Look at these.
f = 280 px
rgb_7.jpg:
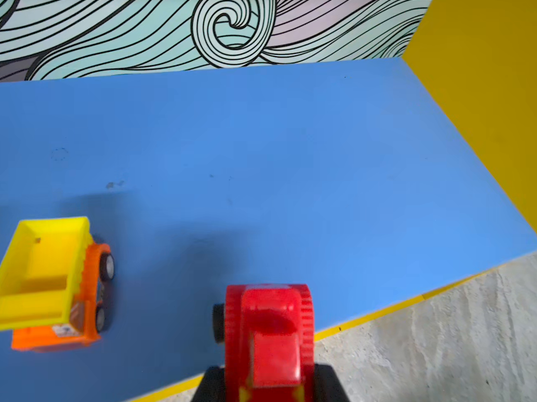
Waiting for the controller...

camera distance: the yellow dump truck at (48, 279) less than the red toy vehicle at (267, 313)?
no
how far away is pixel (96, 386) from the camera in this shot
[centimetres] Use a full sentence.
The camera sees pixel (96, 386) at a depth of 11.5 cm.
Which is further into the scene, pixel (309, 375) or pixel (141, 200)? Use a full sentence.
From the camera's viewpoint, the farther of pixel (309, 375) and pixel (141, 200) is pixel (141, 200).
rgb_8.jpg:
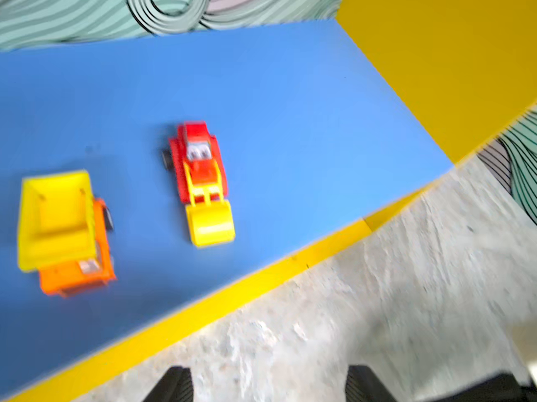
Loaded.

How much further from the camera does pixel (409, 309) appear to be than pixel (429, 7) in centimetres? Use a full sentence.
Along the optical axis, pixel (409, 309) is offset behind pixel (429, 7) by 9.6 cm.
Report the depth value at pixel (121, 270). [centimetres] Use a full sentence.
From the lens, pixel (121, 270) is about 14.6 cm away.
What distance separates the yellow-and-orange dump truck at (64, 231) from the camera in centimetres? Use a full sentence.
Along the camera's viewing axis, the yellow-and-orange dump truck at (64, 231) is 12.1 cm out.
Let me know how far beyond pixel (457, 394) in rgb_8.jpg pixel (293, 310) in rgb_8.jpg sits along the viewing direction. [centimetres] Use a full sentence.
Pixel (293, 310) in rgb_8.jpg is farther from the camera than pixel (457, 394) in rgb_8.jpg by 7.8 cm.
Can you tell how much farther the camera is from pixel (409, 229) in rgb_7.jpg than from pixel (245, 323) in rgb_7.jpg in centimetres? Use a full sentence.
From the camera, pixel (409, 229) in rgb_7.jpg is more distant than pixel (245, 323) in rgb_7.jpg by 10.7 cm.
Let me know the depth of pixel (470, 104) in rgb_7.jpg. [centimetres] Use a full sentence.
Pixel (470, 104) in rgb_7.jpg appears at a camera distance of 22.7 cm.
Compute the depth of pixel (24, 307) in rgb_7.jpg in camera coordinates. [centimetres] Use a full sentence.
The camera depth at pixel (24, 307) in rgb_7.jpg is 9.9 cm.
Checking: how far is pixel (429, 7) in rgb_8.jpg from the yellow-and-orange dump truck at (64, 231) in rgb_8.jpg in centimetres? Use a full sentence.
As the crow flies, pixel (429, 7) in rgb_8.jpg to the yellow-and-orange dump truck at (64, 231) in rgb_8.jpg is 29.3 cm.
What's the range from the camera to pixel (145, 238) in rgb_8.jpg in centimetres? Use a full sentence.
Seen from the camera, pixel (145, 238) in rgb_8.jpg lies at a depth of 15.7 cm.
